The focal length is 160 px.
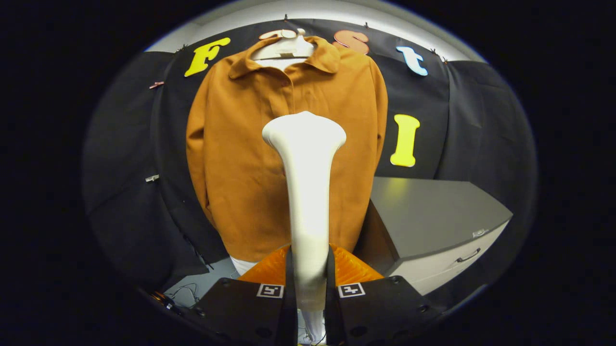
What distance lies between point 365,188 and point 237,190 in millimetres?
252

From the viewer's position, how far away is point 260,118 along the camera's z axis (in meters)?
0.260

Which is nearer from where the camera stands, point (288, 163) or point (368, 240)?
point (288, 163)

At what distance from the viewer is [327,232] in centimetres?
12.2

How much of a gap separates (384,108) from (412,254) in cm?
28.9

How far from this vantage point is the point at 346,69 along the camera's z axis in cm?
22.7

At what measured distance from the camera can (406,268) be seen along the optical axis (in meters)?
0.153

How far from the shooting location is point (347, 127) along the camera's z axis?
262 millimetres

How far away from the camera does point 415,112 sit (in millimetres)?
613

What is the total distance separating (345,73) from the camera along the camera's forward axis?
23.0 cm

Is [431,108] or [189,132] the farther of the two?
[431,108]

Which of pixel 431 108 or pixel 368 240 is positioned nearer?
pixel 368 240

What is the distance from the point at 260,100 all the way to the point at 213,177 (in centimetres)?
19.6

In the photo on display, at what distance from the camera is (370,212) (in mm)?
286

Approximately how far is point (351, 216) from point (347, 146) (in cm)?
15.7

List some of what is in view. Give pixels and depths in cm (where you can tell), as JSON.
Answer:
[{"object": "drawer handle", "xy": [468, 256]}, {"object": "grey cabinet", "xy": [433, 216], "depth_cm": 21.6}, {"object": "white garment steamer", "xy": [308, 192], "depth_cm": 12.0}, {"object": "white hanger", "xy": [288, 48]}, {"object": "brown collared jacket", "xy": [250, 158], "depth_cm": 28.1}]

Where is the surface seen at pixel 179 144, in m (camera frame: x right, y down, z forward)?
(-0.707, -0.217, 0.601)

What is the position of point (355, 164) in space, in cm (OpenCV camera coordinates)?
(8.0, -3.2, 27.8)
